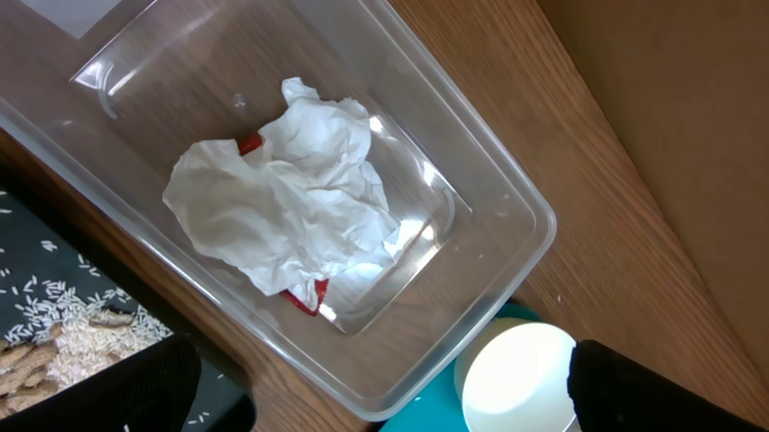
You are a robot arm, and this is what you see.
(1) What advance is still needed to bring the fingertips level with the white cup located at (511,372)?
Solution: 6.6 inches.
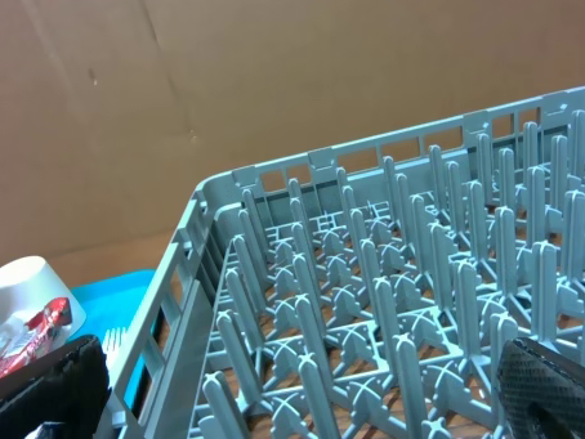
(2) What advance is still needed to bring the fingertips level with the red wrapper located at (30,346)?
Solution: 8.6 inches.
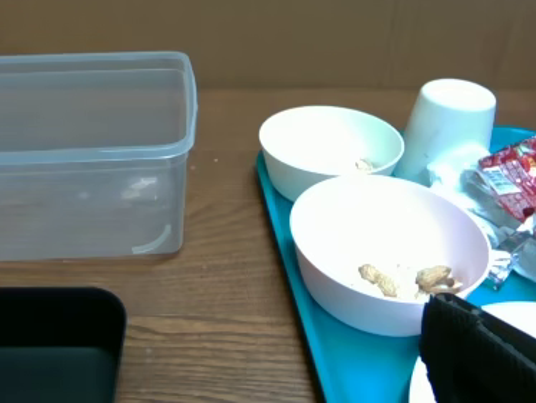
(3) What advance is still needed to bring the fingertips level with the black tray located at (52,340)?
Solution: 5.0 inches.
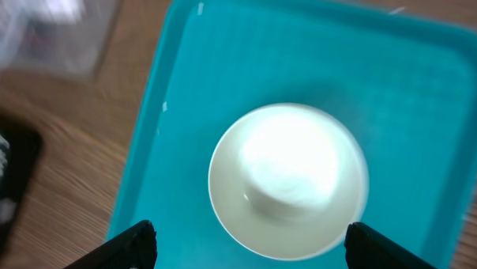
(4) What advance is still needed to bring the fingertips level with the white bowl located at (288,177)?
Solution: 5.3 inches.
